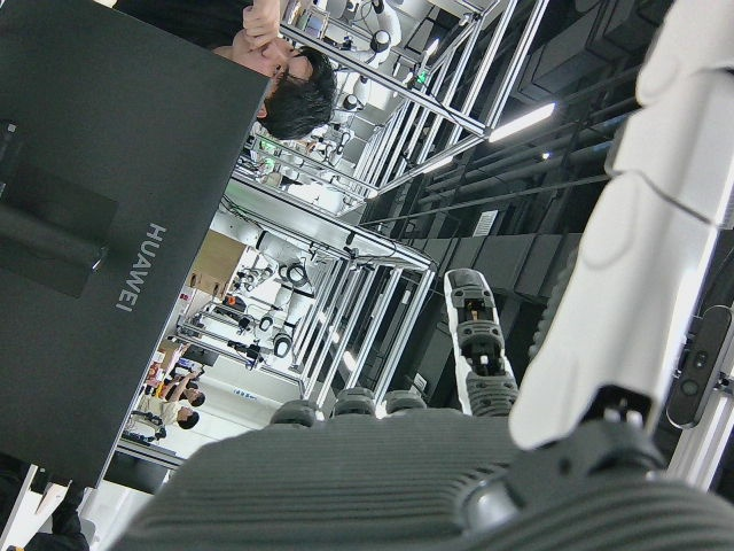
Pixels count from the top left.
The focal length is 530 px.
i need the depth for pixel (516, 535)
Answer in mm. Around 68 millimeters.
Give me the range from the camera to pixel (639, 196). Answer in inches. It's about 3.1 inches away.
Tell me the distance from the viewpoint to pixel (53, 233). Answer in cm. I'd say 54.3 centimeters.
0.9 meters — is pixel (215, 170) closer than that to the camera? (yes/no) Yes.
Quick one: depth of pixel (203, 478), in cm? It's roughly 8.2 centimeters from the lens.
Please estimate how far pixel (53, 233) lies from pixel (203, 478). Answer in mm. Roughly 554 millimeters in a straight line.
